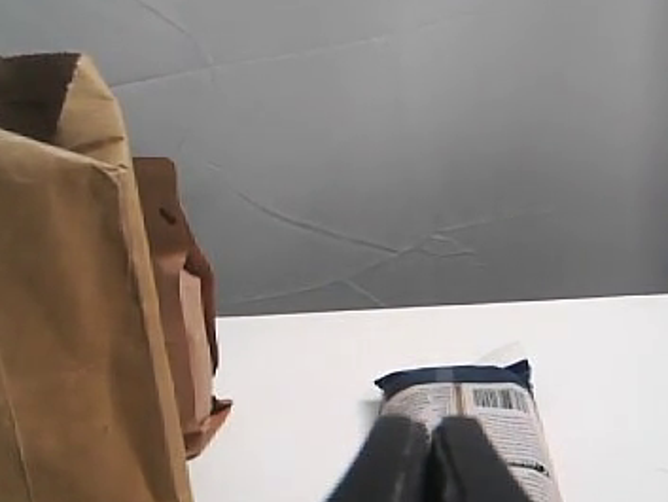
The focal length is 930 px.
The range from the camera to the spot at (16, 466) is 24 cm.
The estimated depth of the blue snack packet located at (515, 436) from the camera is 49 cm.
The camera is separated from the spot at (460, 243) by 96 cm.
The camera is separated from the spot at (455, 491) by 9 cm.
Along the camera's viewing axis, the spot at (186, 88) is 90 cm out.
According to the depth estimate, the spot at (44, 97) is 34 cm from the camera.
